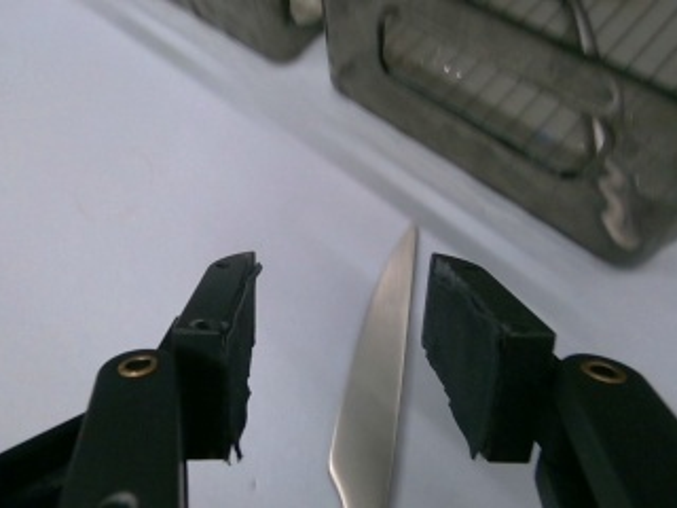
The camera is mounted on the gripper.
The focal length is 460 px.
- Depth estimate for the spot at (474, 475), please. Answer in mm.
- 151 mm
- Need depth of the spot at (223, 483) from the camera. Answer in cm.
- 15.5 cm
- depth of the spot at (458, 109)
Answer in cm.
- 16.9 cm
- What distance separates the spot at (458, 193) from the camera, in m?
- 0.192 m
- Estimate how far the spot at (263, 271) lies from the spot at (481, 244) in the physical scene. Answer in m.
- 0.085 m
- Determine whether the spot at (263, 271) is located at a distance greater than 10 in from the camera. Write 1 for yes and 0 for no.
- 0
